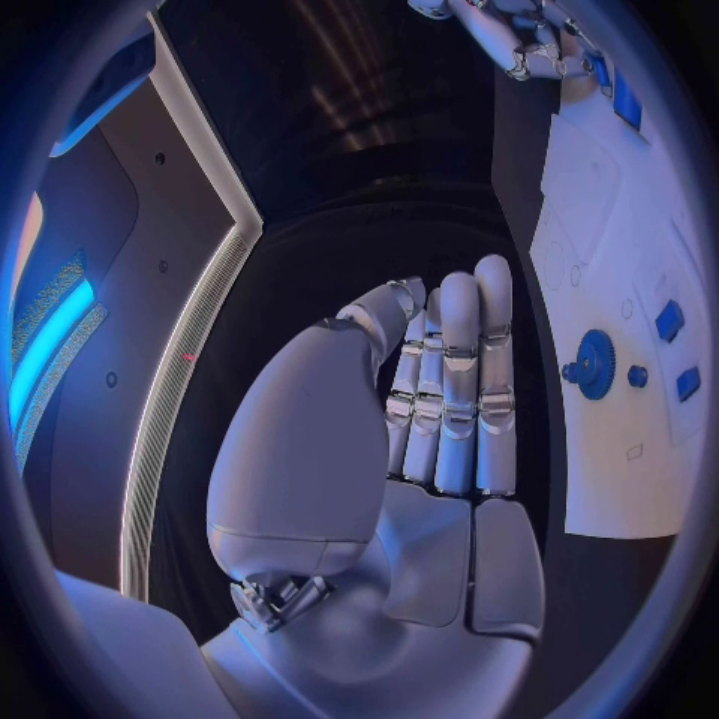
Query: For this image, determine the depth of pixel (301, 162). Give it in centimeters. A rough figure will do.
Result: Depth: 122 centimeters.
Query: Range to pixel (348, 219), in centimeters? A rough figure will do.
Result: It's roughly 106 centimeters from the lens.
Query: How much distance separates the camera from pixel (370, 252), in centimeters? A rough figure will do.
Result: Pixel (370, 252) sits about 85 centimeters away.
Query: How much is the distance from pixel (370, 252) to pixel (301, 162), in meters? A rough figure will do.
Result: roughly 1.02 meters
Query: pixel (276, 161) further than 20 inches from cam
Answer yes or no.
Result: Yes.
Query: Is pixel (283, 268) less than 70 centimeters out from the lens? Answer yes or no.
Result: No.
